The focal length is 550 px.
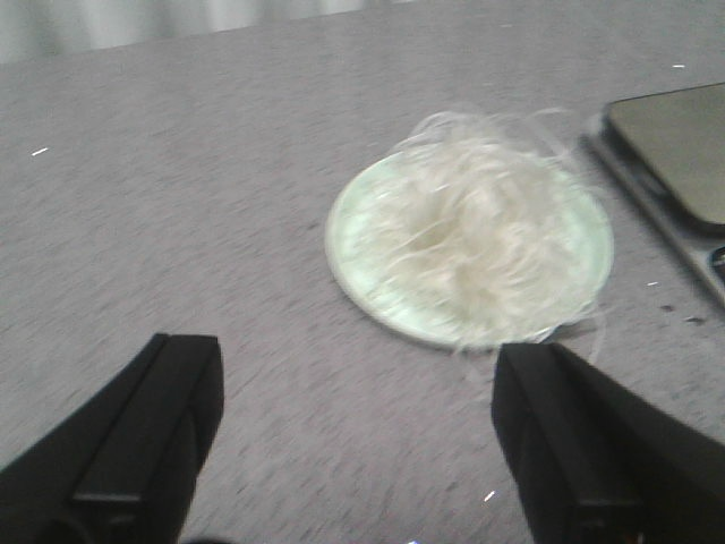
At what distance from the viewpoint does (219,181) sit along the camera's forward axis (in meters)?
0.447

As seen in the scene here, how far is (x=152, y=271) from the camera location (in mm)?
384

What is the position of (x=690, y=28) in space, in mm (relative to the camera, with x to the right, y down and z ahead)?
(344, -229, 589)

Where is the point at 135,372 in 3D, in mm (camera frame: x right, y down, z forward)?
(-39, 21, 95)

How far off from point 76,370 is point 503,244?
262mm

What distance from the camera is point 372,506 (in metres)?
0.272

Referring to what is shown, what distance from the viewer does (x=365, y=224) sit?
393 mm

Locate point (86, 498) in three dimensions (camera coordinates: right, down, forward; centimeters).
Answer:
(-3.4, 3.1, 6.9)

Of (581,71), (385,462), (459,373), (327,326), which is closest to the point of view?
(385,462)

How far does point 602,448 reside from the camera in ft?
0.267

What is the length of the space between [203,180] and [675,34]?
50.0 cm

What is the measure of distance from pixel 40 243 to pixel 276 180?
0.177m

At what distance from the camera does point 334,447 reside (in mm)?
293

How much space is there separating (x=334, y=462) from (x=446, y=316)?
0.106 m

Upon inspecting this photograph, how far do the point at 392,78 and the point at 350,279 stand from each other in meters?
0.273

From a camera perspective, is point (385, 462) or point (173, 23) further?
point (173, 23)

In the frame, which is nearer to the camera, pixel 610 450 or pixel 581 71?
pixel 610 450

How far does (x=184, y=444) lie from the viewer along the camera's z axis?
3.40 inches

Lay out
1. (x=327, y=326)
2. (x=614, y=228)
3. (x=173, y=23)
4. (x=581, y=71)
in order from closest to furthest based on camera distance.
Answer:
(x=327, y=326), (x=614, y=228), (x=581, y=71), (x=173, y=23)

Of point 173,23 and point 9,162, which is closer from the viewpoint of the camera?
point 9,162

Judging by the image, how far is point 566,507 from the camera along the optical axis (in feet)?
0.250

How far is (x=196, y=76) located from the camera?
0.563 m

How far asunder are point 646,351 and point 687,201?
0.342ft
